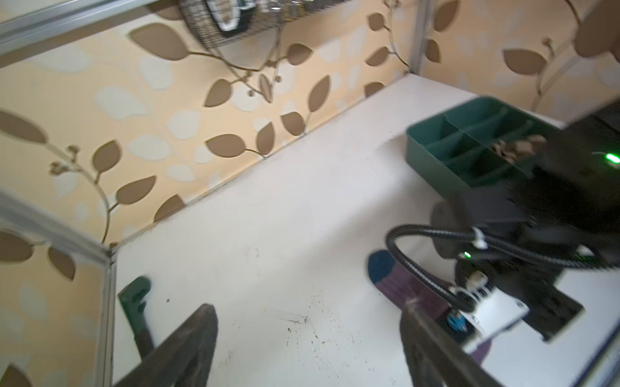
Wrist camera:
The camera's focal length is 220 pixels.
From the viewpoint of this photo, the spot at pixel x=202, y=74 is 504 millimeters away.
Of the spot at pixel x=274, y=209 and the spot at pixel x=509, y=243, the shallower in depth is the spot at pixel x=509, y=243.
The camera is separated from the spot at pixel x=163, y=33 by 434 millimeters.
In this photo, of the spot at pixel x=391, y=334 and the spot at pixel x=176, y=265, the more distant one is the spot at pixel x=176, y=265.
